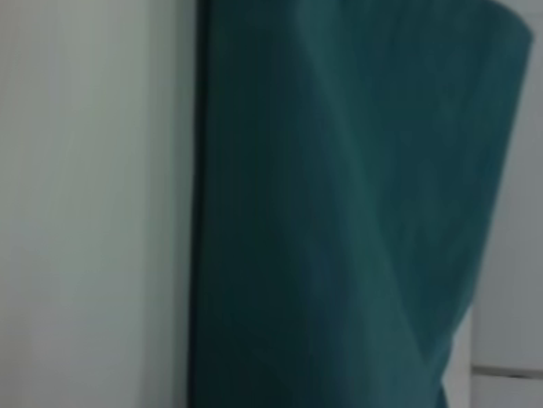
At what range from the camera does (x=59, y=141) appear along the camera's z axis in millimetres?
179

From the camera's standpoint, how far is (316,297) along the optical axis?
0.752 ft

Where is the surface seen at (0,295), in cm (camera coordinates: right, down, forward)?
(-5.3, 1.8, 16.0)

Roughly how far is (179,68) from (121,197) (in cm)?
4.8

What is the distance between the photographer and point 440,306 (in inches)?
14.50

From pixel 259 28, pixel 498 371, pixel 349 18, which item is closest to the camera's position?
pixel 259 28

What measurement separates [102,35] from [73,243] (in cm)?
5.0

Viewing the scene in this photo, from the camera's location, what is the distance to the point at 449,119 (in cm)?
34.8

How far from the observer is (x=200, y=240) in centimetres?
23.9

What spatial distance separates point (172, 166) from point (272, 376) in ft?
0.21

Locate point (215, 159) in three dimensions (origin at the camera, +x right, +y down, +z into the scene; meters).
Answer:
(-0.015, -0.012, 0.230)

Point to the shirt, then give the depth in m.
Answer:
(346, 239), 0.234 m

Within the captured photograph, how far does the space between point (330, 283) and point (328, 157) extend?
0.112 feet

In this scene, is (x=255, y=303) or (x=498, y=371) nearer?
(x=255, y=303)

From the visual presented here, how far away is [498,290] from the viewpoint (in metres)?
0.82

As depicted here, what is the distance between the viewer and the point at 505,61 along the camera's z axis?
362 millimetres

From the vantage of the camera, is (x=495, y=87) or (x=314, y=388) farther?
(x=495, y=87)

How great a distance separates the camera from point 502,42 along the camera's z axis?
1.176ft
